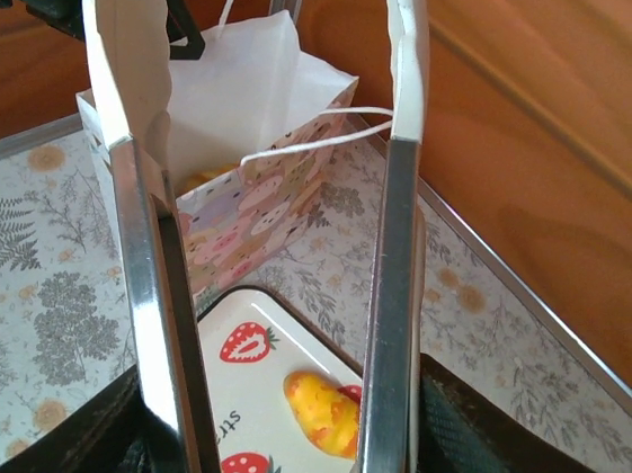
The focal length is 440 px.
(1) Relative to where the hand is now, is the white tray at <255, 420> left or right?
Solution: left
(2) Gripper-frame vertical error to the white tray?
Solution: down 32 cm
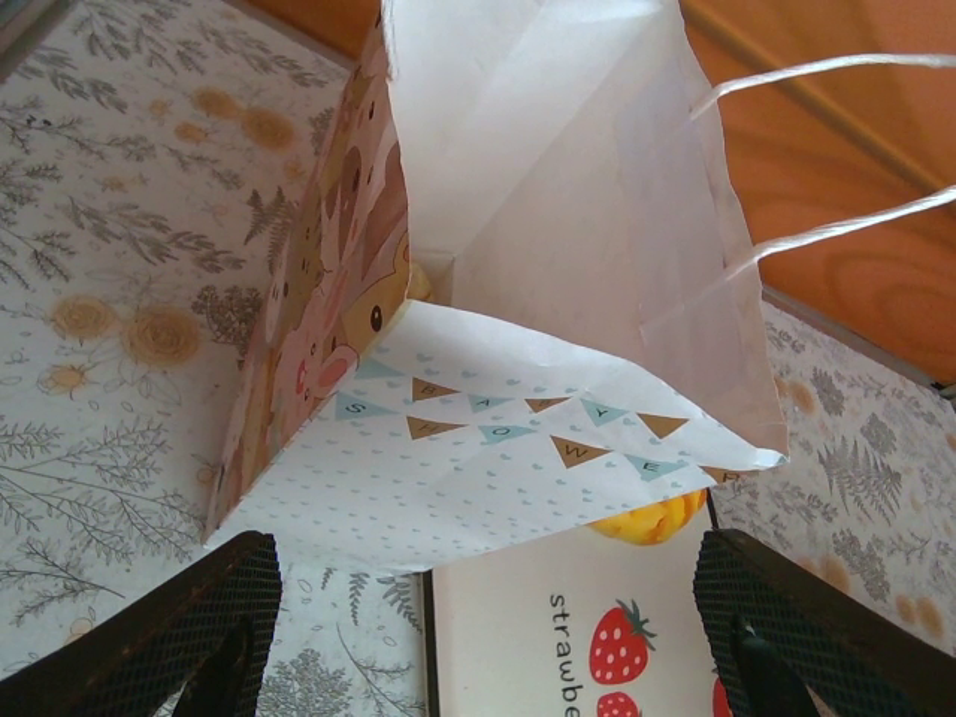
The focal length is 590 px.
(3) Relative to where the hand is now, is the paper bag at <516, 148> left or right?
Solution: right
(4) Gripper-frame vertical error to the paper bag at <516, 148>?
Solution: up 3 cm
